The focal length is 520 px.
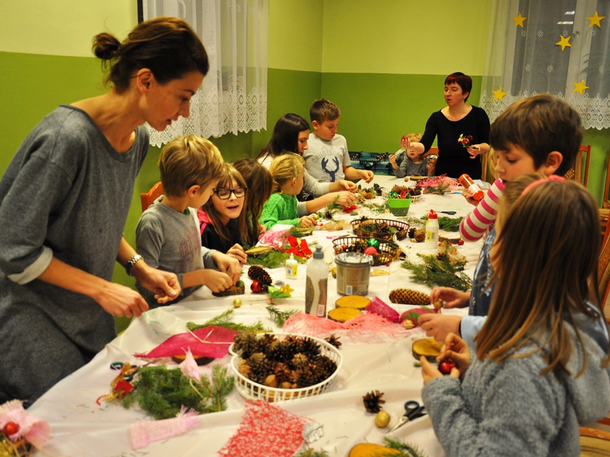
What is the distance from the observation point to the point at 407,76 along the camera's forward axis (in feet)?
20.4

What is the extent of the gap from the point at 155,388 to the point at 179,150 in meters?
1.05

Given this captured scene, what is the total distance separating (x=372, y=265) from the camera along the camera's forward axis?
220 centimetres

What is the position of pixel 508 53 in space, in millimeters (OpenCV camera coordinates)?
(2134, -1841, 5448)

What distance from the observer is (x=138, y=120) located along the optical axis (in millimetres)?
1417

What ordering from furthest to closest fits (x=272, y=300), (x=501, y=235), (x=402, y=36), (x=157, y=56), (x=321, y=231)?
1. (x=402, y=36)
2. (x=321, y=231)
3. (x=272, y=300)
4. (x=157, y=56)
5. (x=501, y=235)

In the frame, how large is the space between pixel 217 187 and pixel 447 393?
1524mm

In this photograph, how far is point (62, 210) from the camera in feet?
4.22

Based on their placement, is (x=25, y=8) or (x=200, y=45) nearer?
(x=200, y=45)

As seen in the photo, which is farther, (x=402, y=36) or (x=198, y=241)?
(x=402, y=36)

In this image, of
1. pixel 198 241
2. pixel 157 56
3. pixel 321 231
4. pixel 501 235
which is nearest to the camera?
pixel 501 235

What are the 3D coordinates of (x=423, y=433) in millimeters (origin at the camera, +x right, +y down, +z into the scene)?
(256, 445, 1121)

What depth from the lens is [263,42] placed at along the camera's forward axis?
4.29 metres

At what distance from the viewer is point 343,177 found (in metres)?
4.40

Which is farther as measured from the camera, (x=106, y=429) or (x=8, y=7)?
(x=8, y=7)

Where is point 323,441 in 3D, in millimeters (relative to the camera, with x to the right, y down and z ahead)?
(39, 448, 1083)

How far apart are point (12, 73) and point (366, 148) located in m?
4.76

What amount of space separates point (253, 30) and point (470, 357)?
356 centimetres

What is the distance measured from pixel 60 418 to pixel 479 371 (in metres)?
0.88

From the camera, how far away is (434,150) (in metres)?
5.00

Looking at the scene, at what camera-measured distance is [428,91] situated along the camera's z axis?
6.17 m

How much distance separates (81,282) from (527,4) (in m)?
5.55

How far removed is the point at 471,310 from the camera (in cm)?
164
